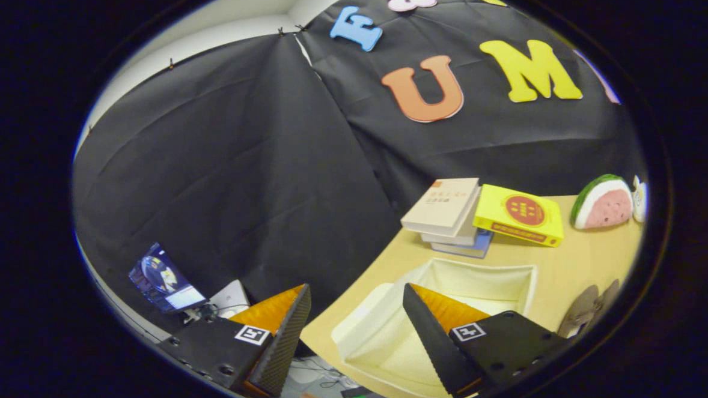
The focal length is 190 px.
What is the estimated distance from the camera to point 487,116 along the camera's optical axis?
21.61 inches

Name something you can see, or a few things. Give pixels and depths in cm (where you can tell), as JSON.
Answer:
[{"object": "lit screen", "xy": [163, 278]}, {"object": "watermelon-slice toy", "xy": [602, 202]}, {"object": "cream storage box", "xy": [500, 281], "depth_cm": 22.3}, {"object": "yellow book", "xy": [521, 215], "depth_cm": 36.3}, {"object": "brownish shoe", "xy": [587, 308]}]

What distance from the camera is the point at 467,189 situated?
1.823 feet

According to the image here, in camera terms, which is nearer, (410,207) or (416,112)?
(416,112)

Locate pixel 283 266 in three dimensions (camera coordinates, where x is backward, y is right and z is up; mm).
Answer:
(-814, -333, -359)

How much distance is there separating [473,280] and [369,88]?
1.00 meters

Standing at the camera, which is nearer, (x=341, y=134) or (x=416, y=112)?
(x=416, y=112)

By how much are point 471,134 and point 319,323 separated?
0.92 metres

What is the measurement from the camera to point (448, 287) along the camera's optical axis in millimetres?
318

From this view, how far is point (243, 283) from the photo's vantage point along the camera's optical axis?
73.0 centimetres

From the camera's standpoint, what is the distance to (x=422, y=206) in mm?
592

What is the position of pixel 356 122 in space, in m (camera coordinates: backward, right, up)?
(-0.951, 0.011, 0.466)

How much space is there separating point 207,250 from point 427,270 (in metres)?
0.86

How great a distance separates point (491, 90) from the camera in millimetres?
473

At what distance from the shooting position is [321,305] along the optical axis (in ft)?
2.88

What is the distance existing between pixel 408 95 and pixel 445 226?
2.247 ft

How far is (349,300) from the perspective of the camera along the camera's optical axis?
0.47 metres

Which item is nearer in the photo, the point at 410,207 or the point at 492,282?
the point at 492,282
